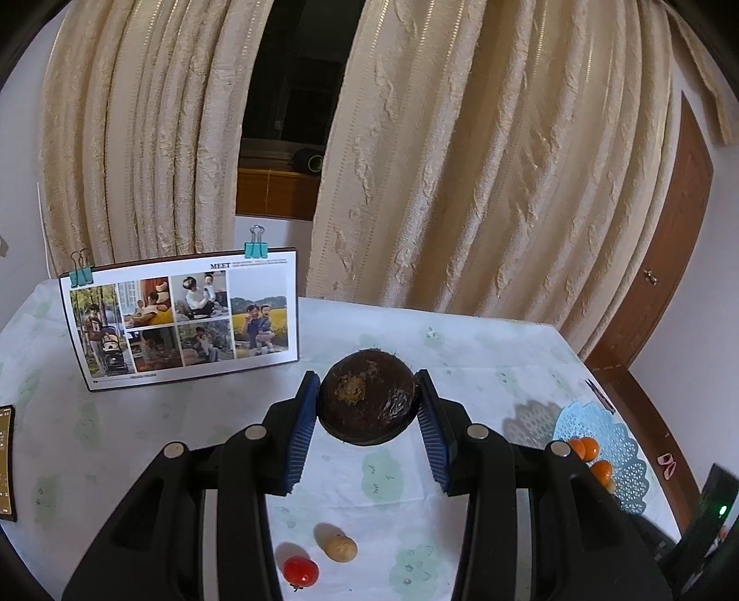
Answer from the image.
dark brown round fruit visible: 1
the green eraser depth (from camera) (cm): not found
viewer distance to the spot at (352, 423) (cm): 10
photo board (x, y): (185, 319)
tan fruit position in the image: (340, 548)
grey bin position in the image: not in this picture
